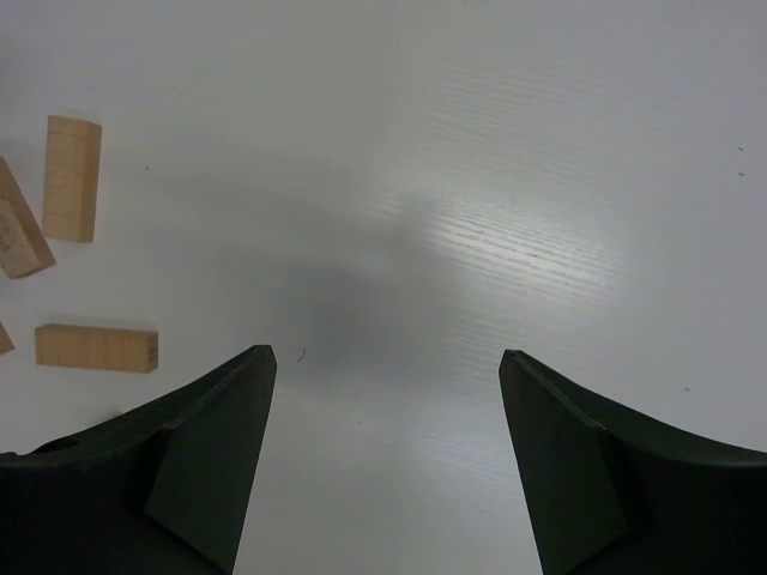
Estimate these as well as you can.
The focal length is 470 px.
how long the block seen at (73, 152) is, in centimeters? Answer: About 7.3 cm, I think.
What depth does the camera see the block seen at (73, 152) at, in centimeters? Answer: I'd say 28.3 cm.
